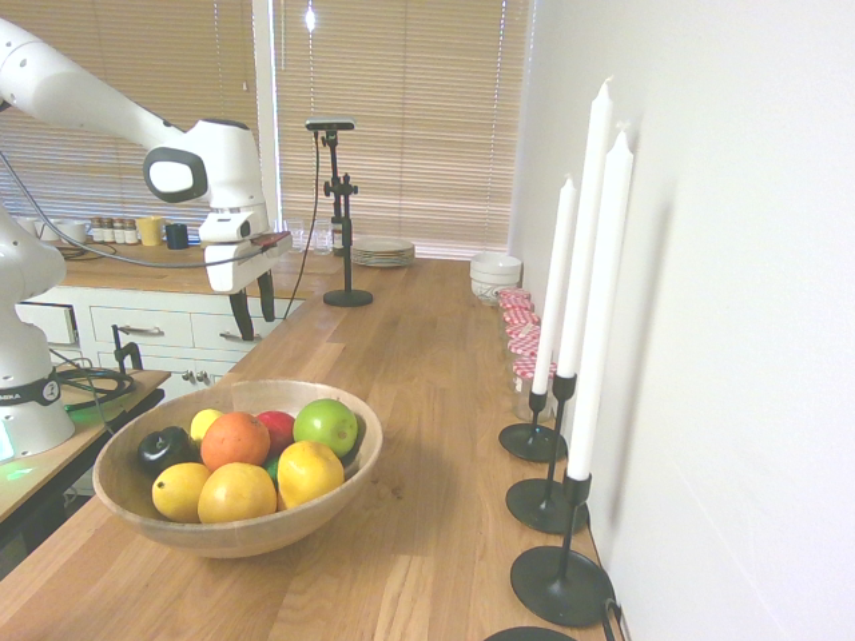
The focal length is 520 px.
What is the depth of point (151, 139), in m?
0.91
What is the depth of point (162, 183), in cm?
81.2
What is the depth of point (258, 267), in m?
0.90
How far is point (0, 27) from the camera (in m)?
0.76
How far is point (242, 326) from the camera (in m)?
0.89
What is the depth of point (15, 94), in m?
0.78
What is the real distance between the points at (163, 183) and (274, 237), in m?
0.21
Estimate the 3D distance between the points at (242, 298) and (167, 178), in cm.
21.4
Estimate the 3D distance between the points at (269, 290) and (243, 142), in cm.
26.9
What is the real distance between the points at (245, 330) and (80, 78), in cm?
45.9
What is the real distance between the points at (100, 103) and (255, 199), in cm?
29.3
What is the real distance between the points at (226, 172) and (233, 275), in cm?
15.9
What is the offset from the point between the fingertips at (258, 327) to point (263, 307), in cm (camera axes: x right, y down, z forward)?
0.1, -3.7, 2.9
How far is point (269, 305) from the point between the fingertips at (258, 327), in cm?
5.0
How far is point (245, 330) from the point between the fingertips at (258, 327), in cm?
5.2
